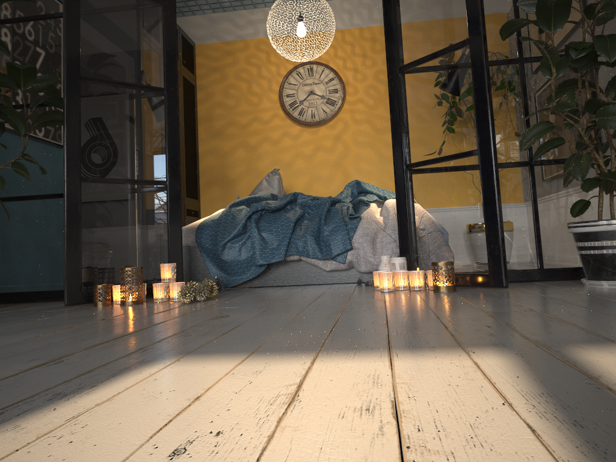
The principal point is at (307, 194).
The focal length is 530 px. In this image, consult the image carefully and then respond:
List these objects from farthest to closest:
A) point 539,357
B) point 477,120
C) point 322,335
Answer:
point 477,120 > point 322,335 > point 539,357

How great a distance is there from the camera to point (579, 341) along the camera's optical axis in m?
1.16

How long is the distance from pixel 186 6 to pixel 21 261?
3657 mm

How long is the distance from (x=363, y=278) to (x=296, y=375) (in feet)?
8.22

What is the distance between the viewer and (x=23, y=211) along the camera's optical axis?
10.7 ft

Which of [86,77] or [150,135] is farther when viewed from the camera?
[150,135]

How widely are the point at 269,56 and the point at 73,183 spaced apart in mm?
3590

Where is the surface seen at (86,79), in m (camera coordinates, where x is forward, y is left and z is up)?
(2.88, 1.20, 0.62)

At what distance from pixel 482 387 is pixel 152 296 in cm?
243

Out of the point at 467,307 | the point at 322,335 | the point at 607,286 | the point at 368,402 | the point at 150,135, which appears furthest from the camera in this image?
the point at 150,135

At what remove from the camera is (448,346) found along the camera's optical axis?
119cm

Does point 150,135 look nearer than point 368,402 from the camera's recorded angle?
No

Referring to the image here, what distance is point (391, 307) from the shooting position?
6.56ft

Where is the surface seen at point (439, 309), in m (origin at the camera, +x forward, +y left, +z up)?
(1.85, -0.46, -0.40)

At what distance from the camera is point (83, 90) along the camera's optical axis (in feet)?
9.42

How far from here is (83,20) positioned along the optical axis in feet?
9.55

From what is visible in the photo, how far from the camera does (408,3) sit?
9.71 feet

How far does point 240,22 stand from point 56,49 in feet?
9.82

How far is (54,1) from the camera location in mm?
3381

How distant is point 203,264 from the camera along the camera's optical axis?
3598mm

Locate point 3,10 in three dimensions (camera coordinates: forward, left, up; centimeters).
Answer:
(343, 196, 118)

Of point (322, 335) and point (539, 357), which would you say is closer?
point (539, 357)

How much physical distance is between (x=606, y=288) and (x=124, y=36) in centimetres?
278
